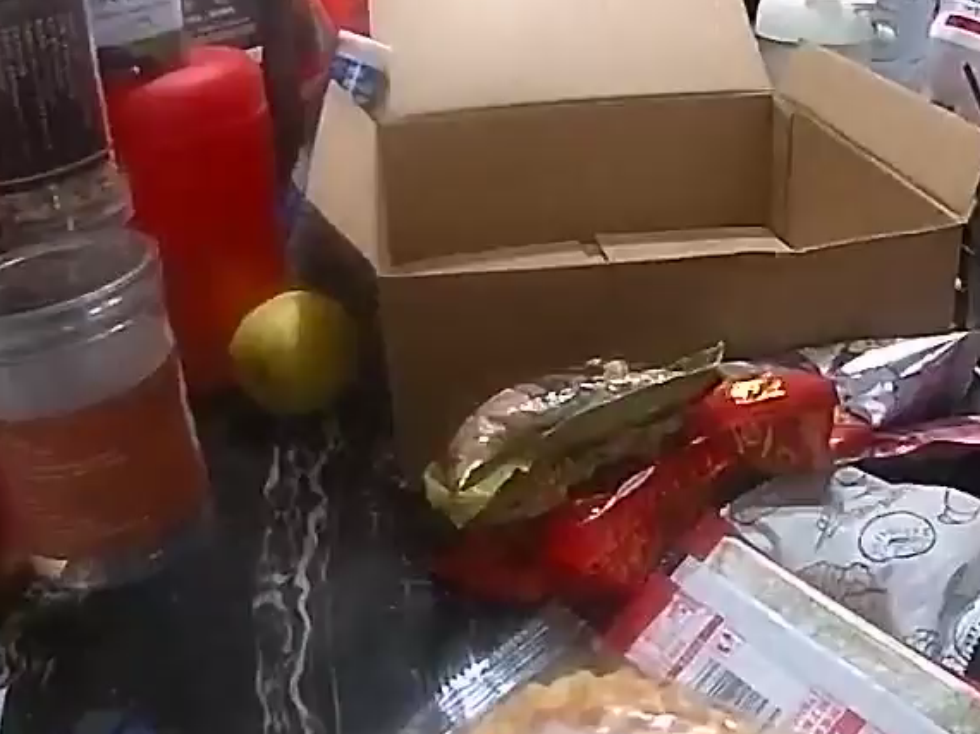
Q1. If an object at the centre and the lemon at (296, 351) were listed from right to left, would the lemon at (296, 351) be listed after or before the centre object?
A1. after

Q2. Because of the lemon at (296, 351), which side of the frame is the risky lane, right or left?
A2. left

